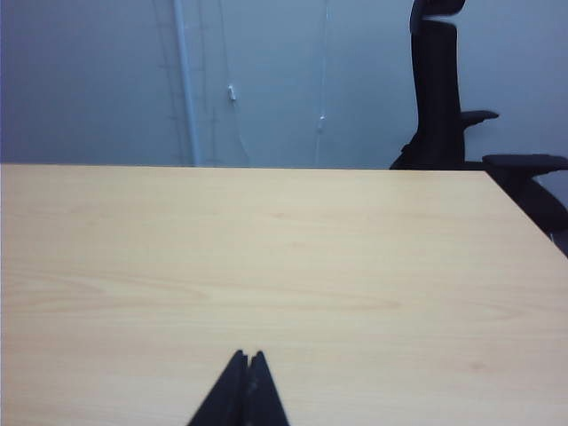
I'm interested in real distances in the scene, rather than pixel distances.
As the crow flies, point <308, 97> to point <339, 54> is 0.23 m.
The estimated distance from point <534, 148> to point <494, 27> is 0.61 m.
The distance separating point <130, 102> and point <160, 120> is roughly 0.15 m.
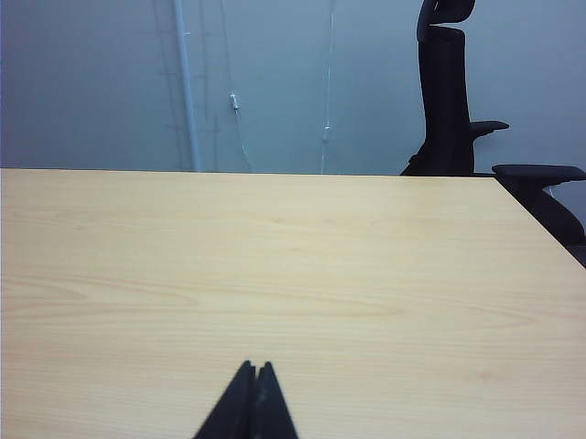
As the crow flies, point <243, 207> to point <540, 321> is 0.40 m.
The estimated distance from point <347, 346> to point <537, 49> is 1.85 m.
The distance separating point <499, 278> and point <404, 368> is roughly 0.19 m.
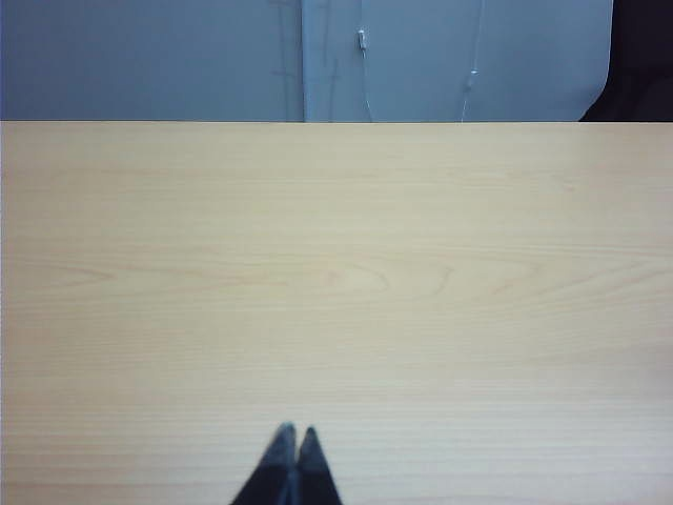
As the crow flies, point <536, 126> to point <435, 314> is 0.49 m.
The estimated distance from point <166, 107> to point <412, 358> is 1.35 m.
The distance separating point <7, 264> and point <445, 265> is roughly 0.37 m.
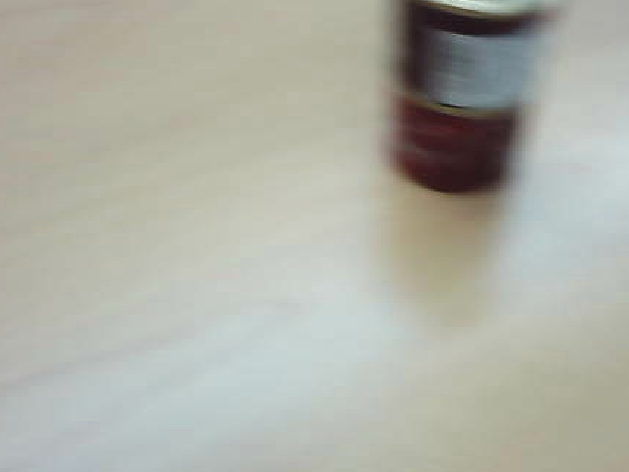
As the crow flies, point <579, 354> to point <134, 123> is 0.20 m.
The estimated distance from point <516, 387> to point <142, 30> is 0.25 m.
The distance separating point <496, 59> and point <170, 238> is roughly 0.13 m.
